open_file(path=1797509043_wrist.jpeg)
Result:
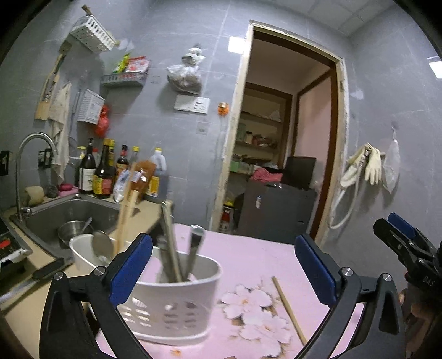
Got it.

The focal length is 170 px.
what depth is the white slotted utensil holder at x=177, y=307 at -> ~13.9cm
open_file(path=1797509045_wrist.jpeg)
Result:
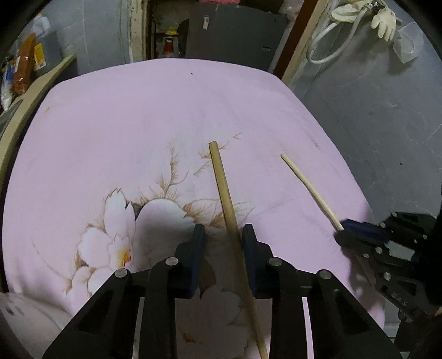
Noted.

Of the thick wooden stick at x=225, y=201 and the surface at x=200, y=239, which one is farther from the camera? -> the thick wooden stick at x=225, y=201
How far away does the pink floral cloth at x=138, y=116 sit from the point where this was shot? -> ~15.5cm
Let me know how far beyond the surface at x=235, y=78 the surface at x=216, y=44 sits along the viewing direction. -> ~51.0cm
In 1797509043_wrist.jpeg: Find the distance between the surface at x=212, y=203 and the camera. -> ~87.4cm
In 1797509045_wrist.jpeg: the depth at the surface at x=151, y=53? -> ~107.3cm
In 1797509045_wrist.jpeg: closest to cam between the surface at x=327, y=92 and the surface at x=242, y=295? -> the surface at x=242, y=295
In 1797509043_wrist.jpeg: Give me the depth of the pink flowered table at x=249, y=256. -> ~42.9cm
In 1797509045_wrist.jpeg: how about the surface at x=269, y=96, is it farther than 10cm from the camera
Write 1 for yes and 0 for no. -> 1
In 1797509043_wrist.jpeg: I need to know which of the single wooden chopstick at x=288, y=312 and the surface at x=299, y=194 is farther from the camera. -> the surface at x=299, y=194
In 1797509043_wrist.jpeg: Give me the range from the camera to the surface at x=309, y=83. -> ~152.3cm
